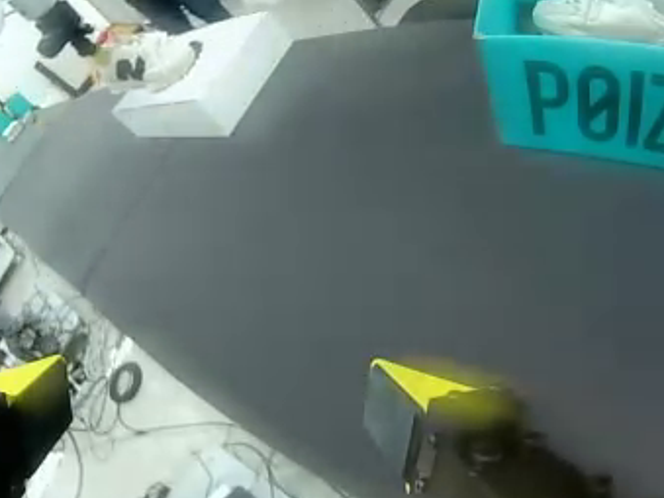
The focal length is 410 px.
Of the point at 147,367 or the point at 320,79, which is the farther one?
the point at 147,367

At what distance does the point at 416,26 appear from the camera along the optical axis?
26.75 inches

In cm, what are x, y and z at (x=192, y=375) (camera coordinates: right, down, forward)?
(-17.5, 16.9, 50.3)

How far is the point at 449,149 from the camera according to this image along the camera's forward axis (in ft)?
1.685

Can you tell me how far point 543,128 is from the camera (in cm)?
42.2

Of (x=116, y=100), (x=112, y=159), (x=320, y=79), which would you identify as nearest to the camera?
(x=320, y=79)

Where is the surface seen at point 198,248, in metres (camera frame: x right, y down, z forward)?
(-0.208, -0.001, 0.625)

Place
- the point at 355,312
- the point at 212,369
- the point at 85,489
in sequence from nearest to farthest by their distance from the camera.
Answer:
the point at 355,312 → the point at 212,369 → the point at 85,489

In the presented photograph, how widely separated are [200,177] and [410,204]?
411mm

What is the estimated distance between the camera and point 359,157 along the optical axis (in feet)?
1.897

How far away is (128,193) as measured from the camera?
0.821m

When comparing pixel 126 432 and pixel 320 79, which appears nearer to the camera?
pixel 320 79

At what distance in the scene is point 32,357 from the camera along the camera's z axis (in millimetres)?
1664

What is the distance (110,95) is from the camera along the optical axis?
1274 millimetres

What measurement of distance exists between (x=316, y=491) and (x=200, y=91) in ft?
3.333

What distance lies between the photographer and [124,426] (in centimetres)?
145.0

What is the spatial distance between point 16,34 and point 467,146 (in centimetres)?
491.8

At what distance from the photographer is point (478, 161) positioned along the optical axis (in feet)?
1.593

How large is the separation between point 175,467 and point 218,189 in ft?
3.677

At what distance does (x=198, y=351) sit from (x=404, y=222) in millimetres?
311

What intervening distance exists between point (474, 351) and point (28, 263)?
3262mm

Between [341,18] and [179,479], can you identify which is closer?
[179,479]

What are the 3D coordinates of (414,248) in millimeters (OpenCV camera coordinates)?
(95, 0, 468)
